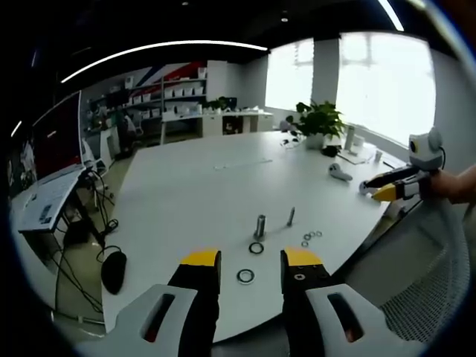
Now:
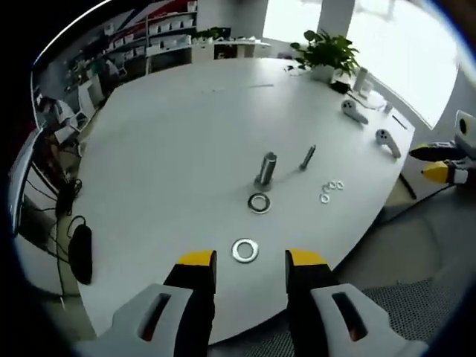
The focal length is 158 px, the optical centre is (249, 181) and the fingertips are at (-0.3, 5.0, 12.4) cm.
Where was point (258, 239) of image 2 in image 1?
[255, 270]
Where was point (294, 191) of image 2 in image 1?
[282, 240]
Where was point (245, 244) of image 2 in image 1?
[246, 273]
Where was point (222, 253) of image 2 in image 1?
[228, 278]
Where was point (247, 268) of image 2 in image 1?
[247, 288]
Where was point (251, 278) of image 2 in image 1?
[250, 294]
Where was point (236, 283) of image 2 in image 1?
[239, 297]
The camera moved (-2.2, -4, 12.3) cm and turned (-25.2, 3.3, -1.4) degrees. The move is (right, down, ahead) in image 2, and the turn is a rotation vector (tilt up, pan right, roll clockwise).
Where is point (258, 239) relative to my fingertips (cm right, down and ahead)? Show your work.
Match in image 1: (255, 270)
Lens distortion: too large to triangulate
Depth ≈ 21.5 cm
Right of the camera ≈ 1.3 cm
Down from the camera ≈ 8.2 cm
From the fingertips = (right, down, depth) - fingertips = (1.3, 8.2, 21.5) - (-0.3, 5.0, 12.4) = (1.6, 3.2, 9.1) cm
Between the fingers? no
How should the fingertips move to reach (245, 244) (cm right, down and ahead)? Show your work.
Match in image 1: (246, 273)
Lens distortion: too large to triangulate
Depth ≈ 20.9 cm
Right of the camera ≈ -0.5 cm
Down from the camera ≈ 8.7 cm
From the fingertips = (right, down, depth) - fingertips = (-0.5, 8.7, 20.9) - (-0.3, 5.0, 12.4) = (-0.2, 3.7, 8.5) cm
Between the fingers? no
